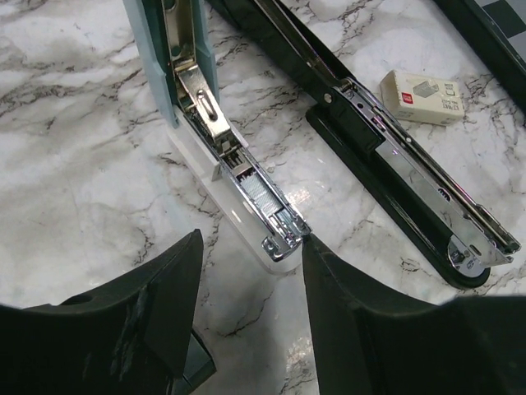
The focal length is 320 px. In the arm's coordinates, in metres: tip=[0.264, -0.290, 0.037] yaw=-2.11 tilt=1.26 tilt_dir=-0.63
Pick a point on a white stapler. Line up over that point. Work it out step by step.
White stapler: pixel (220, 203)
Where the gripper would land: (240, 253)
Gap right in the image ≈ -0.013 m
Gap up in the image ≈ 0.025 m
Image right, in the arm's axes = (cos(yaw), sin(yaw)) = (cos(-2.11), sin(-2.11)) = (-0.513, -0.858)
Image up, in the arm's axes = (-sin(yaw), cos(yaw)) = (0.858, -0.513)
Move = gap right × image right + gap up × image up = -0.013 × (-0.513, -0.858) + 0.025 × (0.858, -0.513) = (0.028, -0.002) m
New position = tip + move = (0.264, -0.290) + (0.028, -0.002) = (0.292, -0.292) m
Distance to move = √(0.028² + (-0.002)²) = 0.028 m
Lined up already (within 0.02 m)? 0.028 ≥ 0.02, so no
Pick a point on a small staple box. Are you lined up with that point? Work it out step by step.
Small staple box: pixel (421, 96)
Where the gripper would land: (240, 253)
Gap right in the image ≈ 0.119 m
Gap up in the image ≈ 0.112 m
Image right, in the arm's axes = (cos(yaw), sin(yaw)) = (cos(-2.11), sin(-2.11)) = (-0.513, -0.858)
Image up, in the arm's axes = (-sin(yaw), cos(yaw)) = (0.858, -0.513)
Move = gap right × image right + gap up × image up = 0.119 × (-0.513, -0.858) + 0.112 × (0.858, -0.513) = (0.035, -0.160) m
New position = tip + move = (0.264, -0.290) + (0.035, -0.160) = (0.299, -0.450) m
Distance to move = √(0.035² + (-0.160)²) = 0.164 m
Lined up (within 0.02 m)? 0.164 ≥ 0.02, so no
